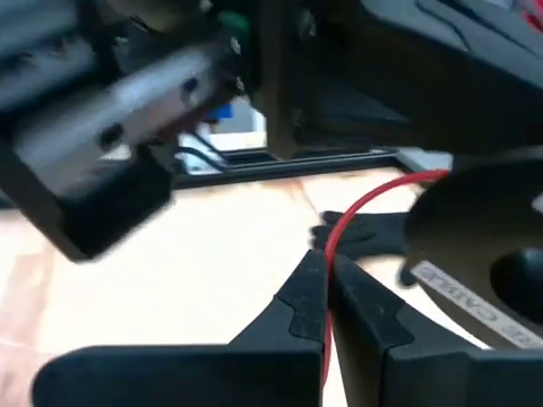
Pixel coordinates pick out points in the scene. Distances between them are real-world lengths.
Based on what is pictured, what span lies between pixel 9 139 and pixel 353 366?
78 mm

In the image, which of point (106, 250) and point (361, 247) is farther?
point (361, 247)

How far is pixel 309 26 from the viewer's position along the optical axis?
3.14 inches

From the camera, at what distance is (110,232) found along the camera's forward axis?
0.294 feet

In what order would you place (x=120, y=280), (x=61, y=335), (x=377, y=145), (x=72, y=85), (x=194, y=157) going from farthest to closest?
(x=194, y=157) > (x=120, y=280) > (x=61, y=335) > (x=377, y=145) > (x=72, y=85)

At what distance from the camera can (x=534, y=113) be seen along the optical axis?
0.247 ft

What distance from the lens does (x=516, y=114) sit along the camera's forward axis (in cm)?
7.7

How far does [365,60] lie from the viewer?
0.087m

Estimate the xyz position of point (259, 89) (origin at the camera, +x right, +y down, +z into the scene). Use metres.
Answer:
(-0.003, -0.029, 0.094)

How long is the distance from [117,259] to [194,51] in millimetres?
341

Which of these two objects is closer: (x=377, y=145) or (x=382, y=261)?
(x=377, y=145)

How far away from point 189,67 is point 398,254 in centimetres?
36.8

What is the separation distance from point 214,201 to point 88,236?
1.309 ft

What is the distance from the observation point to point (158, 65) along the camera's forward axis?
3.24 inches

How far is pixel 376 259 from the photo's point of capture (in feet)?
1.302

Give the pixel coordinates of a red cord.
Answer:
(356, 205)

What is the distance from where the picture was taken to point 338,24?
8.1 cm

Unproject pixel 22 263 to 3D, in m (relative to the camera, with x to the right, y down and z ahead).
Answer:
(-0.245, 0.060, 0.373)
